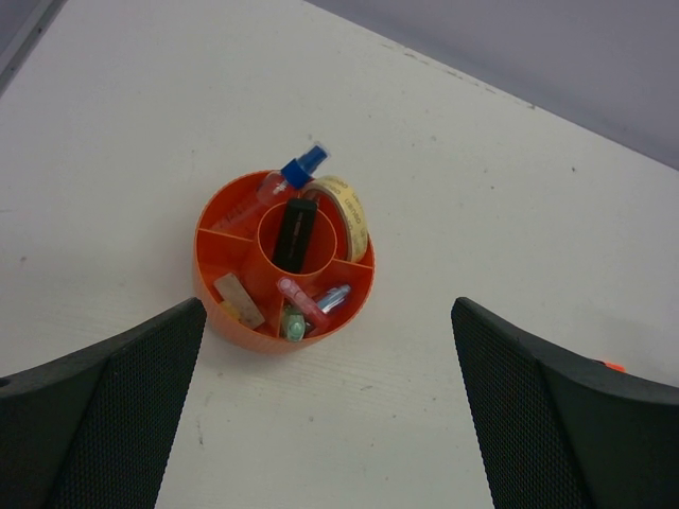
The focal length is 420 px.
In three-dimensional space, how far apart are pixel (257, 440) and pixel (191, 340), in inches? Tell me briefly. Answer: Pixel (257, 440) and pixel (191, 340) are 10.2 inches apart.
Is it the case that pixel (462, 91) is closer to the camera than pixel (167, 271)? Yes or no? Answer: No
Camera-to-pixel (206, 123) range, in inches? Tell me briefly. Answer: Pixel (206, 123) lies at roughly 18.0 inches from the camera.
